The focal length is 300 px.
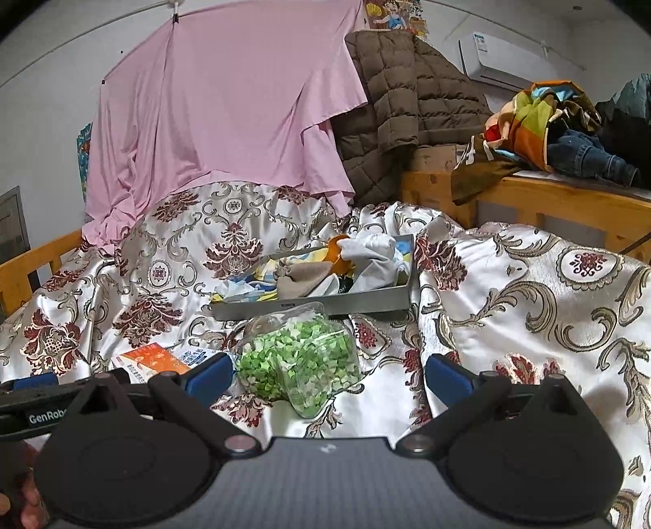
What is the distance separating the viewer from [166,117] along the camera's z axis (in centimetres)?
100.5

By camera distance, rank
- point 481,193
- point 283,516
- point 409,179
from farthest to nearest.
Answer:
point 409,179, point 481,193, point 283,516

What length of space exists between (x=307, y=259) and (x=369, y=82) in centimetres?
61.6

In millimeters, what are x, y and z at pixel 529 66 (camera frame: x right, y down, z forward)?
(1226, -1321, 1166)

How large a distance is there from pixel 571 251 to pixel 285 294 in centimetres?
43.1

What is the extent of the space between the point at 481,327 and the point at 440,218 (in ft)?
1.00

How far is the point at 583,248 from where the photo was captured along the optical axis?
24.7cm

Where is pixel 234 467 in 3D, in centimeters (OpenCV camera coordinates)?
(-1.8, 3.5, 4.7)

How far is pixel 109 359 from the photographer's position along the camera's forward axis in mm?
374

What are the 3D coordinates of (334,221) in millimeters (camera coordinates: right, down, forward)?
(14, -172, 824)

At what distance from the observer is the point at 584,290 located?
8.91 inches

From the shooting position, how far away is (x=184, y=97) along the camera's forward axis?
98.0cm

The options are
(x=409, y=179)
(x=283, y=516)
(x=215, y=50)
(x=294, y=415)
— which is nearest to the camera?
(x=283, y=516)

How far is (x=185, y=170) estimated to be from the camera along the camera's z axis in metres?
1.08

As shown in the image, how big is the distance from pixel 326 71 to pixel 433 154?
495 millimetres

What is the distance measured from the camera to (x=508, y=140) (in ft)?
1.51

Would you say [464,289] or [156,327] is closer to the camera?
[464,289]

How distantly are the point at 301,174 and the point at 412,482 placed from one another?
1170 millimetres

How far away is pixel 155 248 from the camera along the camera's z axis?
69.2cm

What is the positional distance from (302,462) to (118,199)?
1.36 meters

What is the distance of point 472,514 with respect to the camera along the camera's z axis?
0.112 feet

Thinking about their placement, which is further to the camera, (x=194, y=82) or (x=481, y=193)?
(x=194, y=82)

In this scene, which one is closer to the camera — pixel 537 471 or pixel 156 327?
pixel 537 471
